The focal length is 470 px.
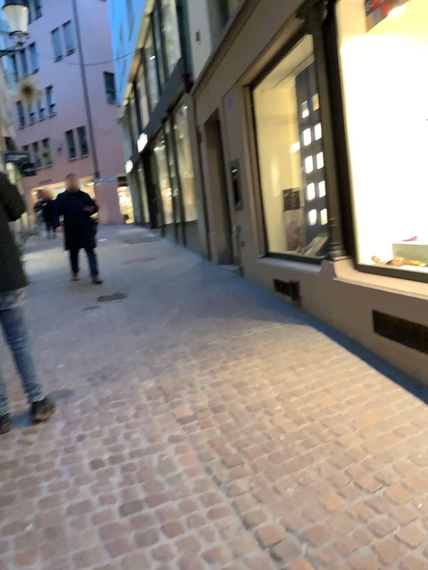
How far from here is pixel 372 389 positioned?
284 centimetres

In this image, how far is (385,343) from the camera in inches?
123

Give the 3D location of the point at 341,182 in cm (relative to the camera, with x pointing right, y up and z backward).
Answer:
(100, 75, -371)

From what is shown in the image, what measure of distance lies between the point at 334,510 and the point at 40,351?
121 inches

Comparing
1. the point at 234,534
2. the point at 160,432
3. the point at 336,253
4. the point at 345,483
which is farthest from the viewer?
the point at 336,253

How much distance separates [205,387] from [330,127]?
2209 mm

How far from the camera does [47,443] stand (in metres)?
2.57

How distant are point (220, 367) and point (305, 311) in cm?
137

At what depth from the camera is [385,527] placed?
5.79 feet

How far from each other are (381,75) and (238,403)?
2.67m

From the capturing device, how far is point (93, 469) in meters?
2.29

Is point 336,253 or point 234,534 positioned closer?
point 234,534

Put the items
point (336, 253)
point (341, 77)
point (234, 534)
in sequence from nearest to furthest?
point (234, 534) < point (341, 77) < point (336, 253)

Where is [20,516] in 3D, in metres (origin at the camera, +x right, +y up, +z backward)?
(-0.80, -0.99, -1.97)

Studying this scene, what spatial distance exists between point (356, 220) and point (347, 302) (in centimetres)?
68

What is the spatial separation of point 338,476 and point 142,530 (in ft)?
2.85

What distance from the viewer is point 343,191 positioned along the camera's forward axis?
12.2 ft

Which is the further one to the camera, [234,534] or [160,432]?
[160,432]

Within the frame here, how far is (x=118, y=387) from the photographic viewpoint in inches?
129

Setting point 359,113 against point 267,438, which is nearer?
point 267,438

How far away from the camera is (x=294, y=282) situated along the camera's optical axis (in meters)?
4.77

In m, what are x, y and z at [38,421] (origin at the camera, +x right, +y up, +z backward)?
(-1.05, -0.85, -2.85)

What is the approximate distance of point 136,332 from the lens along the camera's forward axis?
453 cm
